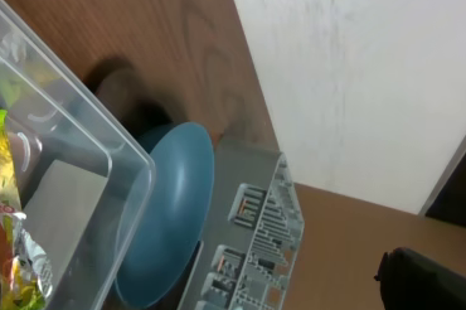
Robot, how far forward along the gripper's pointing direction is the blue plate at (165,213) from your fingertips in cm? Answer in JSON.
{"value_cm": 34.0}

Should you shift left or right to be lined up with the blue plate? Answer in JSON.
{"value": "left"}

